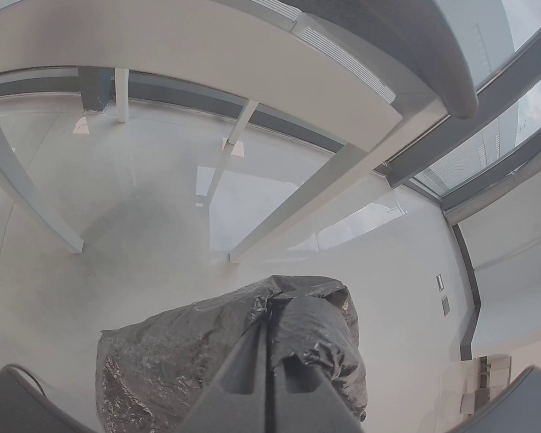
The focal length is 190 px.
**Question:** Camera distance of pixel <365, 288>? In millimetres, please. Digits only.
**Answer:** 590

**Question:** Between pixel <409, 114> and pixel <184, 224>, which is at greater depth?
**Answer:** pixel <184, 224>

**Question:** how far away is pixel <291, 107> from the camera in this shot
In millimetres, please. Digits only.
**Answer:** 104

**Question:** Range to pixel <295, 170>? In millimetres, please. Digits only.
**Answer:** 667

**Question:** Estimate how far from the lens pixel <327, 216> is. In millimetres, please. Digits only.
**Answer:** 647

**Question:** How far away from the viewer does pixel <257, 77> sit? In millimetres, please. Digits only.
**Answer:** 83

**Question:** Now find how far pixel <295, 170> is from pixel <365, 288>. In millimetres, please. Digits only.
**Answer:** 482

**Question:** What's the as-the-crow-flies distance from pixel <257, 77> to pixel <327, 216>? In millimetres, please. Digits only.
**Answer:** 604

